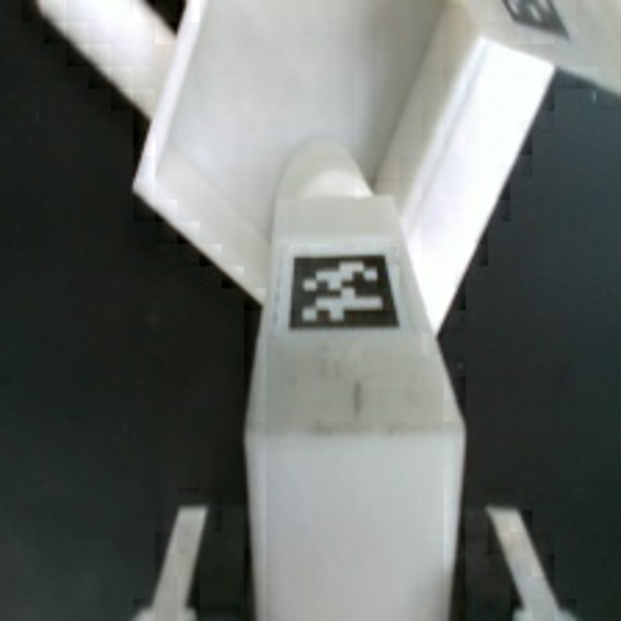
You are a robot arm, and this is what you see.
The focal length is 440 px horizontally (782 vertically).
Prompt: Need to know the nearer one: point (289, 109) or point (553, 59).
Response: Going with point (553, 59).

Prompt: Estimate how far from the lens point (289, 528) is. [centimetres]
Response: Looks like 6.5 cm.

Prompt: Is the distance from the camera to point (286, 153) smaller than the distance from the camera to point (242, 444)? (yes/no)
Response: yes

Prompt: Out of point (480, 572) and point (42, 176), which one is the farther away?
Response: Point (42, 176), it's more distant.

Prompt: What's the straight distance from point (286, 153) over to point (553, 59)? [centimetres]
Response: Approximately 8.0 cm.

